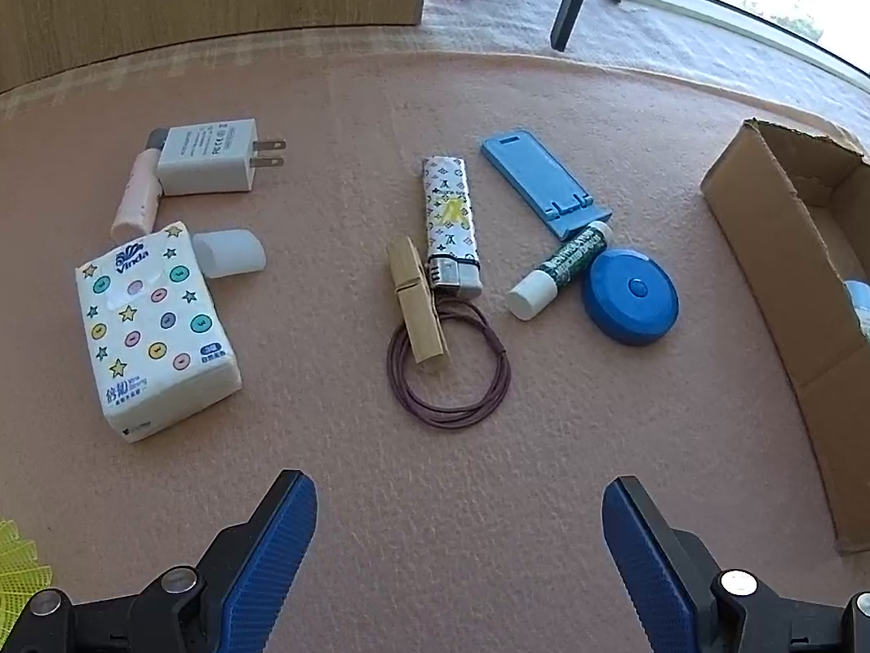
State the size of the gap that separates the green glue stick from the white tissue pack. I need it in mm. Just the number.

115

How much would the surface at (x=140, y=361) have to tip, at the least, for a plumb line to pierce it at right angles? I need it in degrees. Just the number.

2

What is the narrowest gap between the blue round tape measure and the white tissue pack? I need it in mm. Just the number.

150

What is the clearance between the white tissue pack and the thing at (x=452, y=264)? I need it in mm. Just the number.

87

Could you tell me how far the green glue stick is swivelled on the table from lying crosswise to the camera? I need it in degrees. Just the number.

46

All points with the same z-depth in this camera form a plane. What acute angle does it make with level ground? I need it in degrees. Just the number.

30

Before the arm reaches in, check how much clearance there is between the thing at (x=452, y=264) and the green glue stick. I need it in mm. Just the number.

14

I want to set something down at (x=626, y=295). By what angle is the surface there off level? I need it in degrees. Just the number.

1

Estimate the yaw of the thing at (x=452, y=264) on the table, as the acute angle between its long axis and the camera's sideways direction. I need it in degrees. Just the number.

86

